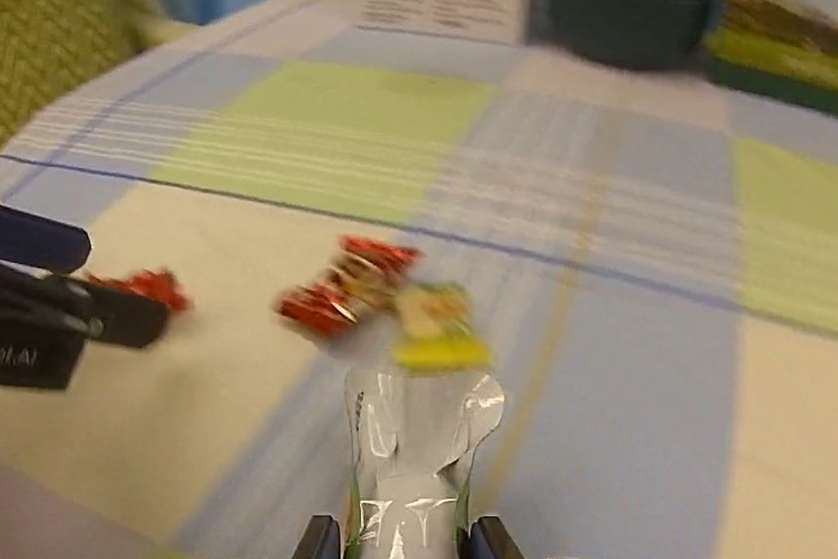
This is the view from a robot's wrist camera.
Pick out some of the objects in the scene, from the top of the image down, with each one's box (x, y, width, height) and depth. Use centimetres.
1. red candy wrapper: [276, 236, 144, 102]; 26.4 cm
2. red candy wrapper: [86, 269, 105, 44]; 26.0 cm
3. yellow candy packet: [394, 283, 99, 89]; 24.7 cm

